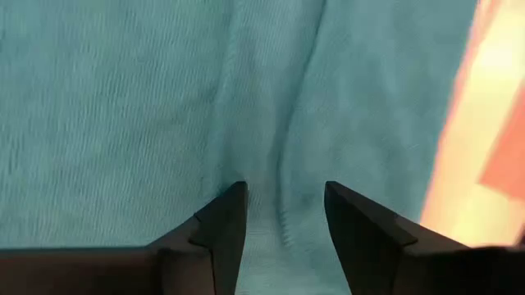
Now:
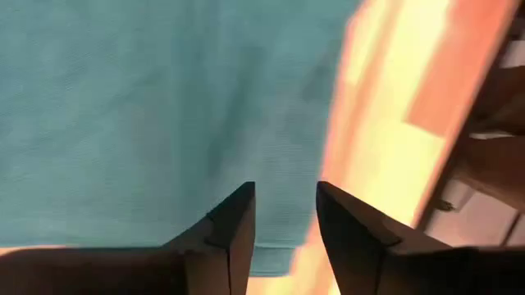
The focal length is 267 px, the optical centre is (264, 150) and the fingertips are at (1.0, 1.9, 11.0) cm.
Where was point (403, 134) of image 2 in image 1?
[477, 193]
